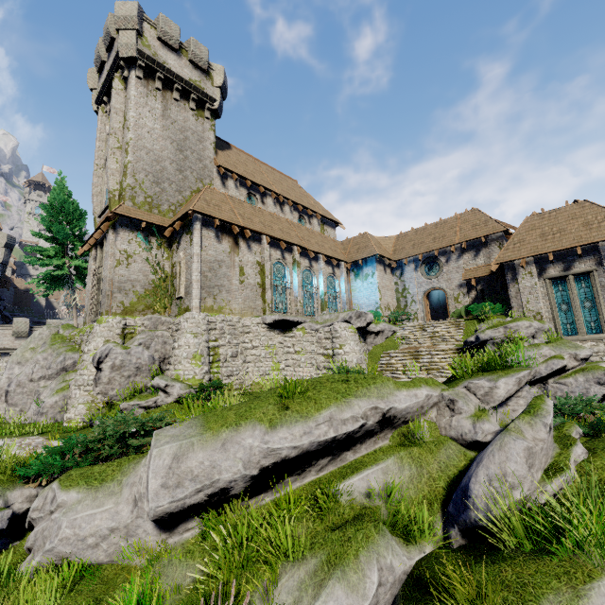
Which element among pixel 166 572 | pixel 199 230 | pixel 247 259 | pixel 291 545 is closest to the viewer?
pixel 291 545

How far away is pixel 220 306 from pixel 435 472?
1394 cm

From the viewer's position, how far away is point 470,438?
21.7ft

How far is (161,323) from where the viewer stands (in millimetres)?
17156

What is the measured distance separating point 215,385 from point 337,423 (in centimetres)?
815

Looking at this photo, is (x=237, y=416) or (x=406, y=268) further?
(x=406, y=268)

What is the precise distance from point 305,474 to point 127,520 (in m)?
3.69

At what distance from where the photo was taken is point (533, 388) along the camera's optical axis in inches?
486

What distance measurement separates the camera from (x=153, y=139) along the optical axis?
768 inches

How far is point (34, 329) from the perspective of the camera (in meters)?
35.8

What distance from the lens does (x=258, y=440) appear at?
6098 millimetres

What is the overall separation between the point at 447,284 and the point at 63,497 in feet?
83.4

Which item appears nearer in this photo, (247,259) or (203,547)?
(203,547)

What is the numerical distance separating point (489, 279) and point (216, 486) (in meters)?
23.6

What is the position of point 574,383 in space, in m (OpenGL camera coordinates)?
(10.35, -3.08, -11.52)

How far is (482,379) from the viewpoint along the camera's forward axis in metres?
7.49

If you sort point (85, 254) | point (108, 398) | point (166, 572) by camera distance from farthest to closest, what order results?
point (85, 254) → point (108, 398) → point (166, 572)

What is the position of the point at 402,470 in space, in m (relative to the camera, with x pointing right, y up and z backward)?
(2.10, -3.54, -6.38)

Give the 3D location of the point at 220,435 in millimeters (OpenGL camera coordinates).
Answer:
(-1681, -2730, -6219)

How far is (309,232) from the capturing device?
2678 centimetres

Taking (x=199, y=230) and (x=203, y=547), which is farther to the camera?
(x=199, y=230)

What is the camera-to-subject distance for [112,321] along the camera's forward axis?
15.4 m

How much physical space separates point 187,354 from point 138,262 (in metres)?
6.95
